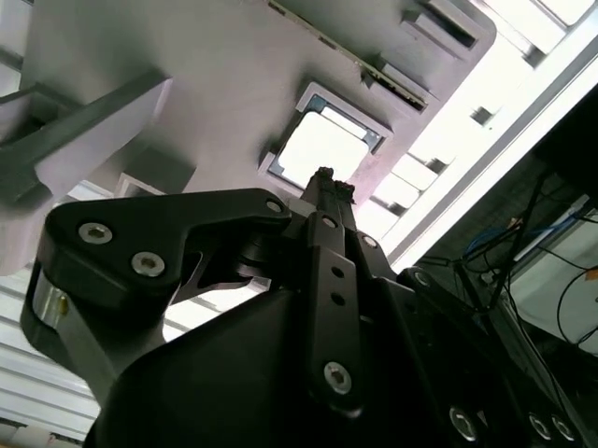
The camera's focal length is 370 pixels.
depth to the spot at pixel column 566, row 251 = 1133 mm
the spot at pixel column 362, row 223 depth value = 271 mm
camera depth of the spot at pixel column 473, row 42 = 176 mm
